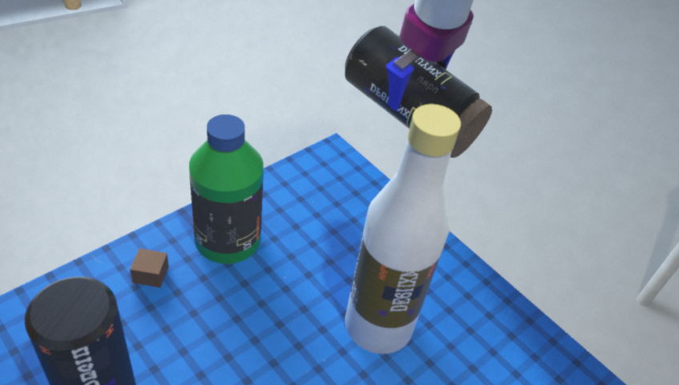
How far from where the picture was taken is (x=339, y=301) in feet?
1.918

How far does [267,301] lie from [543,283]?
98.4cm

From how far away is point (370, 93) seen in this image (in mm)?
681

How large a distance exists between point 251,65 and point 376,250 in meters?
1.445

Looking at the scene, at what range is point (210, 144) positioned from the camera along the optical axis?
1.710 feet

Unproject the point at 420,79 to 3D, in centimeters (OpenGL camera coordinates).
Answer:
(8.0, 11.1, -64.9)

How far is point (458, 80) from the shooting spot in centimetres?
65.5

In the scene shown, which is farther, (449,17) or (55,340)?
(449,17)

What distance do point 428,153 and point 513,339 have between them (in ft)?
0.814

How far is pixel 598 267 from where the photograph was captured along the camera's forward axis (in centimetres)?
146.6

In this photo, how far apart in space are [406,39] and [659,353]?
1036 millimetres

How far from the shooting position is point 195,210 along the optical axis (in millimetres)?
564

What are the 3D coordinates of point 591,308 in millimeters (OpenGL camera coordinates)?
(530, -243, -1385)

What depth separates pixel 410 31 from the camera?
59.5cm

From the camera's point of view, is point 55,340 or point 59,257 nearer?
point 55,340

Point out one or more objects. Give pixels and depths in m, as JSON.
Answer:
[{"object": "jar", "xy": [417, 89], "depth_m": 0.647}, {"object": "block", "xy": [150, 267], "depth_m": 0.563}, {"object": "bottle", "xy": [226, 192], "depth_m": 0.531}]

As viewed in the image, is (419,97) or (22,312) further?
(419,97)

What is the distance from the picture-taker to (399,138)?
5.541 feet
